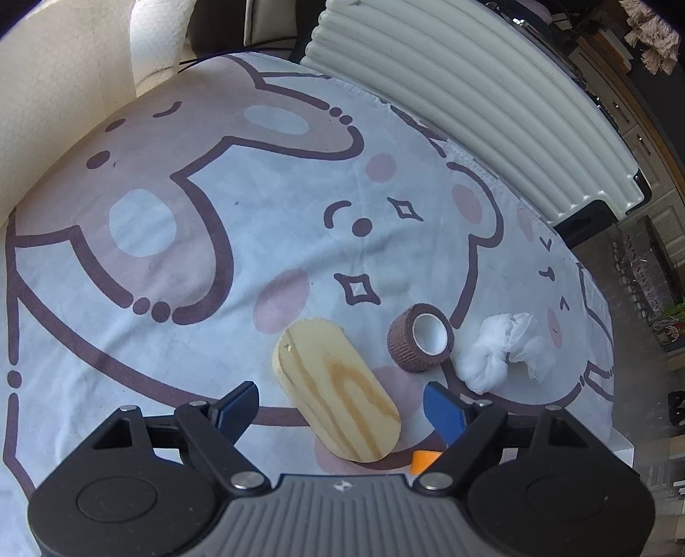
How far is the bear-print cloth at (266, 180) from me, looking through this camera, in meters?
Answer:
0.236 m
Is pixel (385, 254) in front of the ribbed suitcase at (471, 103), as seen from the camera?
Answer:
yes
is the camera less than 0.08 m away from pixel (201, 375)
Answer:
no
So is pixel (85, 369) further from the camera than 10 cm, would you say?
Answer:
yes
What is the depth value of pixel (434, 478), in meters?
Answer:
0.061 m
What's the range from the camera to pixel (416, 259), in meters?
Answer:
0.263 m
